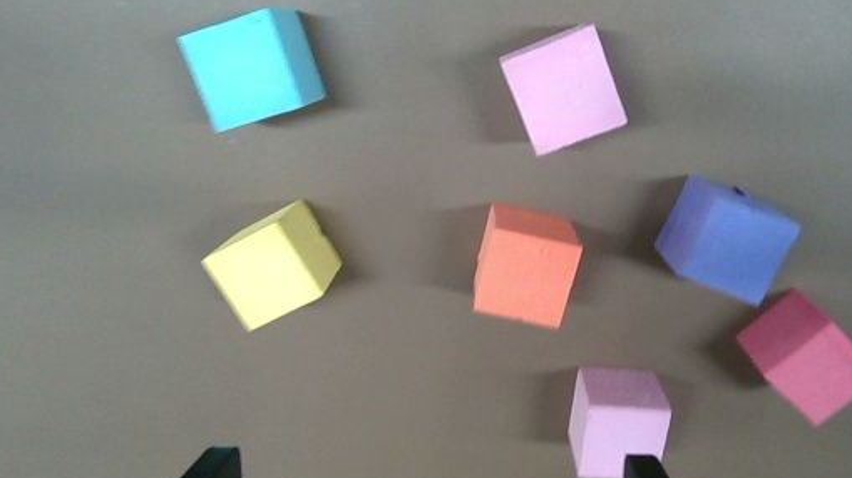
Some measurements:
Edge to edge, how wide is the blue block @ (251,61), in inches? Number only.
3.1
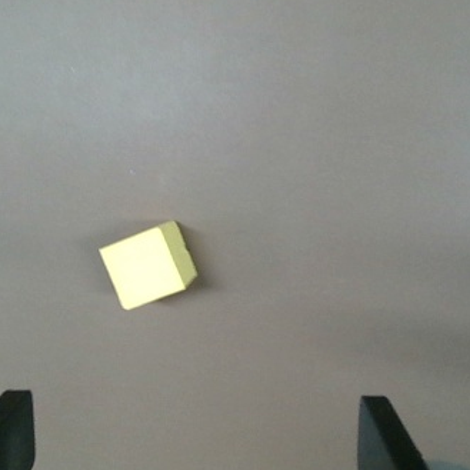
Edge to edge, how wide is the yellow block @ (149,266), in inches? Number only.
2.9
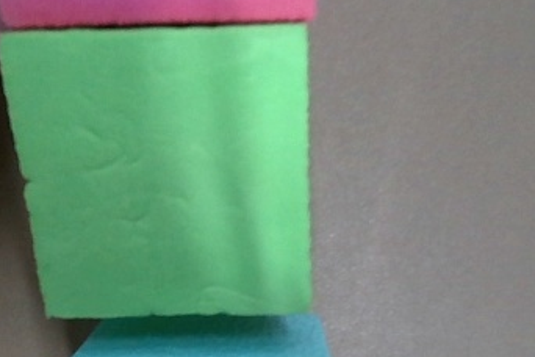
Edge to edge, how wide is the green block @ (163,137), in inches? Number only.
2.3
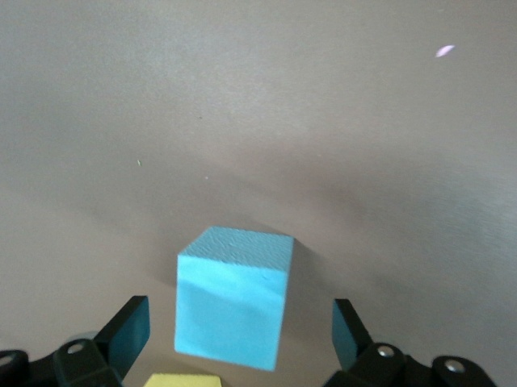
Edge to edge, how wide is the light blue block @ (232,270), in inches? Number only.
2.3
